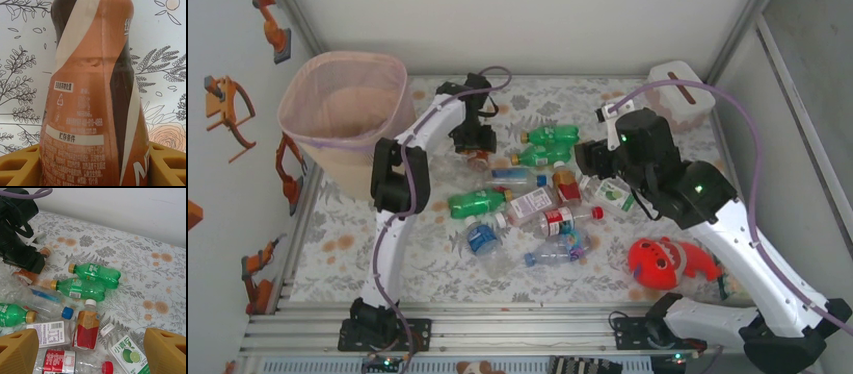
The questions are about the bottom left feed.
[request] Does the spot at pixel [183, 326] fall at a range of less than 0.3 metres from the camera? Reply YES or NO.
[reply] NO
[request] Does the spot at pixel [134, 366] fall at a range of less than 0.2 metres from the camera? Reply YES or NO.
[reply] NO
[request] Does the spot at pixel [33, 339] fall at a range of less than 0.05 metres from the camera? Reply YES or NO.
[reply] NO
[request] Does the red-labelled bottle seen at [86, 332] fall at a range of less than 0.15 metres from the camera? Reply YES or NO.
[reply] NO
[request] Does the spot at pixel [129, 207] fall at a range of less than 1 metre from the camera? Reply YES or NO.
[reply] YES
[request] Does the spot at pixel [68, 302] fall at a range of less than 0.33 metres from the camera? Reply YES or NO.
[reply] NO
